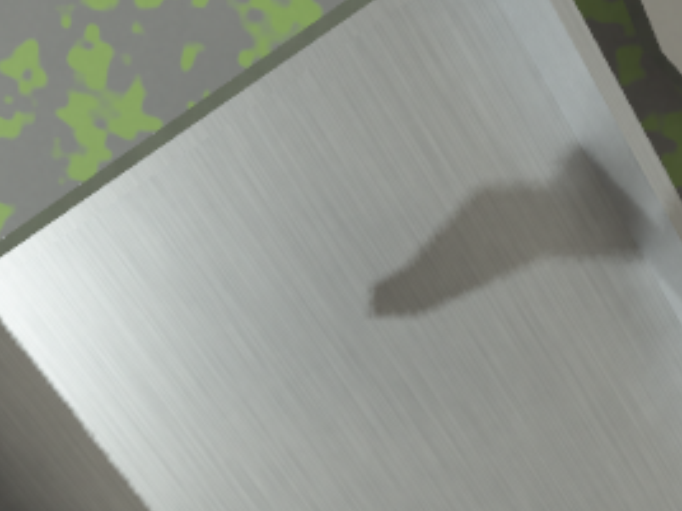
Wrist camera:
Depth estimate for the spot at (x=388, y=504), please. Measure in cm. approx. 23.3 cm
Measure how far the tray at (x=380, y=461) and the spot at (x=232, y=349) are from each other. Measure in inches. approx. 1.6 in
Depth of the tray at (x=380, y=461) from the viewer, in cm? approx. 23.1 cm
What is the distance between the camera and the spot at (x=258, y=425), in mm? approx. 226 mm
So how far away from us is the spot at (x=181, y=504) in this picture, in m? approx. 0.229 m
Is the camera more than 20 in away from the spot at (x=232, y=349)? no
